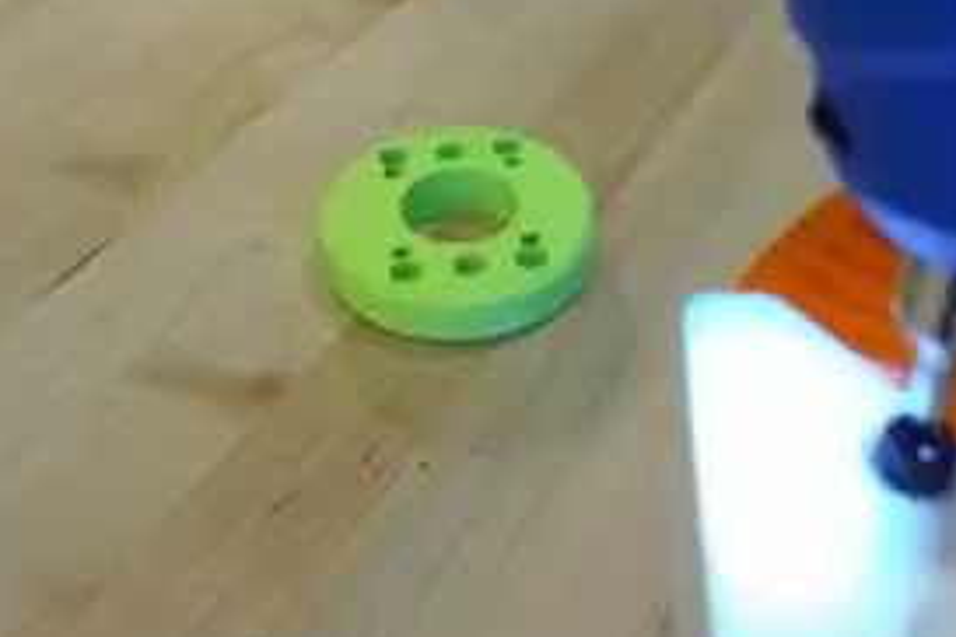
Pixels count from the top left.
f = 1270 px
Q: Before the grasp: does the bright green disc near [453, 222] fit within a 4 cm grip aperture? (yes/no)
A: No.
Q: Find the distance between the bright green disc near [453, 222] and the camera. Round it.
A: Approximately 43 cm.
